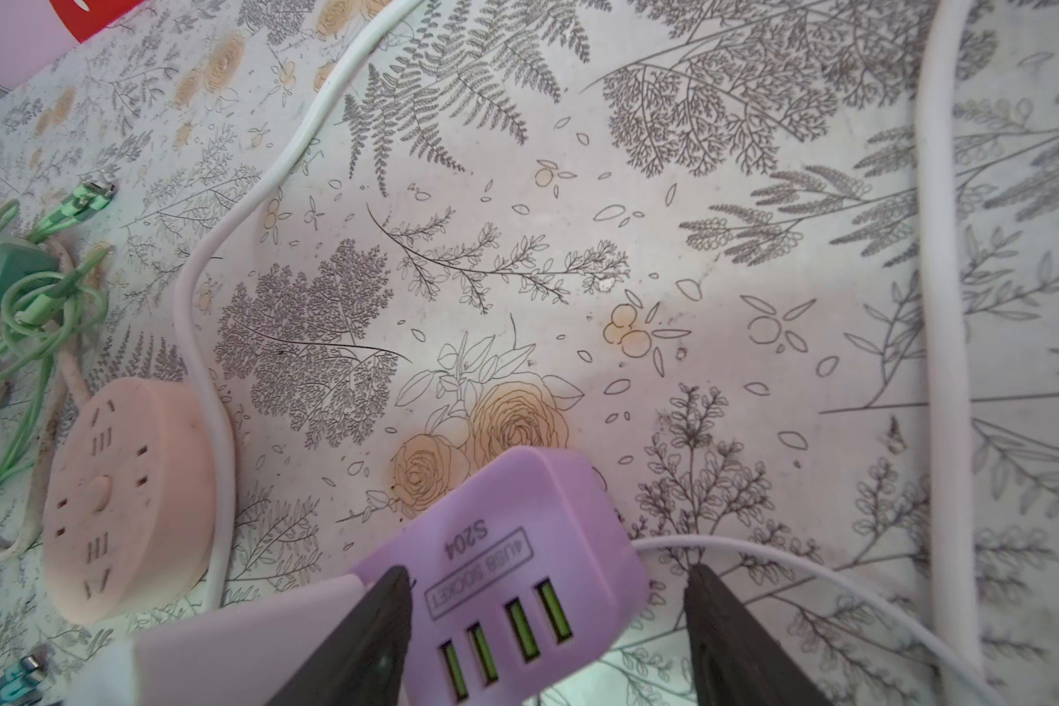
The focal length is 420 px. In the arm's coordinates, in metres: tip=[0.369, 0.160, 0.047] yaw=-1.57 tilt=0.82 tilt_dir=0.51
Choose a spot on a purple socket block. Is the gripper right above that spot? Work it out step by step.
Purple socket block: at (524, 527)
Going straight down, the gripper lands at: (543, 590)
Offset right in the image ≈ -0.004 m
Offset up in the image ≈ 0.012 m
Image right, in the arm's axes = (cos(yaw), sin(yaw)) = (cos(-1.57), sin(-1.57)) = (0.001, -1.000)
Image up, in the arm's axes = (-sin(yaw), cos(yaw)) = (1.000, 0.001)
Move = offset right · image right + offset up · image up = -0.004 · (0.001, -1.000) + 0.012 · (1.000, 0.001) = (0.012, 0.004) m
New position = tip + move = (0.369, 0.160) + (0.012, 0.004) = (0.381, 0.164) m
Distance to move = √(0.012² + 0.004²) = 0.013 m
Lined up (within 0.02 m)? 0.013 < 0.02, so yes
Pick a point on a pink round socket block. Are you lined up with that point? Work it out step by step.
Pink round socket block: at (131, 492)
Going straight down, the gripper lands at: (543, 590)
Offset right in the image ≈ -0.196 m
Offset up in the image ≈ 0.015 m
Image right, in the arm's axes = (cos(yaw), sin(yaw)) = (cos(-1.57), sin(-1.57)) = (0.001, -1.000)
Image up, in the arm's axes = (-sin(yaw), cos(yaw)) = (1.000, 0.001)
Move = offset right · image right + offset up · image up = -0.196 · (0.001, -1.000) + 0.015 · (1.000, 0.001) = (0.015, 0.196) m
New position = tip + move = (0.369, 0.160) + (0.015, 0.196) = (0.384, 0.356) m
Distance to move = √(0.015² + 0.196²) = 0.197 m
Lined up (within 0.02 m)? 0.197 ≥ 0.02, so no
